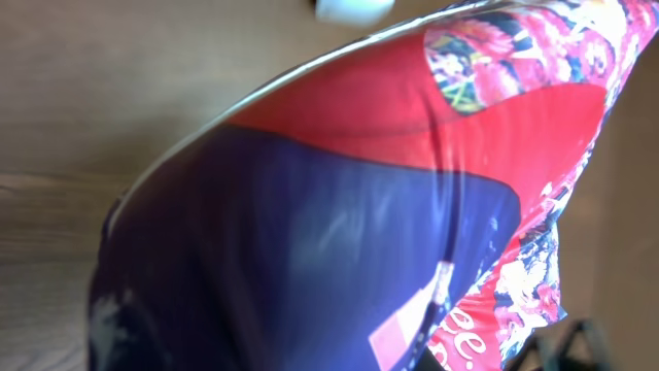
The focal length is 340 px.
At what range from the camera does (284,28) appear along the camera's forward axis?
0.369 meters

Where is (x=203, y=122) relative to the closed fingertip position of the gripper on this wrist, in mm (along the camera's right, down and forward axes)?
(-129, -99, 245)

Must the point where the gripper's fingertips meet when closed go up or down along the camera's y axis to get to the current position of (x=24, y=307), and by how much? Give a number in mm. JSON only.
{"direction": "down", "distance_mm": 72}

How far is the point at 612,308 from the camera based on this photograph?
0.824 metres

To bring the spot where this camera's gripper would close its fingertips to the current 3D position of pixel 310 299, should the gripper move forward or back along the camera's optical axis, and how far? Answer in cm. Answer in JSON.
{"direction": "back", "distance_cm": 3.1}

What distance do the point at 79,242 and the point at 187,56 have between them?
0.661ft

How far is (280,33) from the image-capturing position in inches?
14.47

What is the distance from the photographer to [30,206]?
0.283 metres

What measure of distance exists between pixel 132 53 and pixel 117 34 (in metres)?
0.018

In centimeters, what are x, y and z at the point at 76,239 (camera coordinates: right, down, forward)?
(-23.1, 4.8, 30.1)

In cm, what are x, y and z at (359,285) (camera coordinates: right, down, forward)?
(0.6, 2.1, 6.9)

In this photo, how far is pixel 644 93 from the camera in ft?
2.465

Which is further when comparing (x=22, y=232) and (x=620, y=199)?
(x=620, y=199)

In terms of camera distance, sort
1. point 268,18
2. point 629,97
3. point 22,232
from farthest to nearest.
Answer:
point 629,97, point 268,18, point 22,232

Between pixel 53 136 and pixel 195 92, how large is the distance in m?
0.125

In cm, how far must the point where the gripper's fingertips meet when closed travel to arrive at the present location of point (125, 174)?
29.5

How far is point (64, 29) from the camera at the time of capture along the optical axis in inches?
11.04

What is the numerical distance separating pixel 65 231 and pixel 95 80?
0.449 feet

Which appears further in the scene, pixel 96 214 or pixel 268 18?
pixel 268 18

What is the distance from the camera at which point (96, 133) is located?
0.980 feet

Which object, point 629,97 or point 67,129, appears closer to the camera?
point 67,129

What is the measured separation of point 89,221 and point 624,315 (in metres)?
1.097

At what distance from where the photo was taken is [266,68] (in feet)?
1.196

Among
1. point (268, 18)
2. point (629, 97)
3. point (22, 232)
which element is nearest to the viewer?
point (22, 232)

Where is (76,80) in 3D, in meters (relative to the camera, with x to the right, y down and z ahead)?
(-0.221, -0.092, 0.288)

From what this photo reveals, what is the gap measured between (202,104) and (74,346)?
0.847 feet

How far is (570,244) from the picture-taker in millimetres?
716
